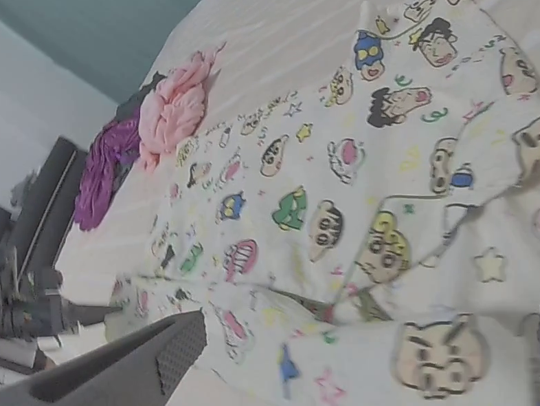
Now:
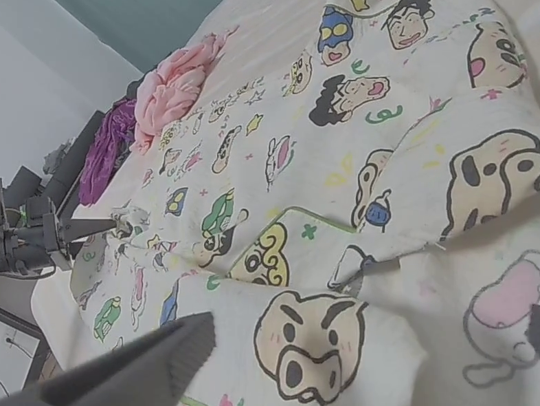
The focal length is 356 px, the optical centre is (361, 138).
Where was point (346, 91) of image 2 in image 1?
[394, 100]
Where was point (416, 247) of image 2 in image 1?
[502, 190]
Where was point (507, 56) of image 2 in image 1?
[525, 72]
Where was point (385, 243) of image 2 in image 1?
[478, 195]
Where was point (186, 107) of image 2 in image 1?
[196, 123]
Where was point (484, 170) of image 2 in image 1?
[537, 138]
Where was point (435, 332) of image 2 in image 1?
[519, 237]
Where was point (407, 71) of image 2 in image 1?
[450, 83]
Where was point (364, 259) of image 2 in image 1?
[467, 208]
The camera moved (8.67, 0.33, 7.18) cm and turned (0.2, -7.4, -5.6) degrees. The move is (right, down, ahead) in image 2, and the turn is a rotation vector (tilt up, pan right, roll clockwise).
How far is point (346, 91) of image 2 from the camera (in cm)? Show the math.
Same point in image 1: (394, 100)
Lens distortion: small
Corrected for the turn = (394, 100) rotated by (-0.2, 7.4, 5.6) degrees = (445, 106)
Parallax in x = 445 - 346 = 99 px
Pixels from centre = 445 - 361 = 84 px
Depth = (focal length × move right - pixels from centre × move ahead) / parallax = (356 × 8.67 - 84 × 7.18) / 99 = (3086.52 - 603.12) / 99 = 2483.4 / 99 = 25.1 cm
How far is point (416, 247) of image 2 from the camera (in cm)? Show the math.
Same point in image 1: (502, 190)
Lens distortion: too large to triangulate
Depth by eye ≈ 12.5 cm
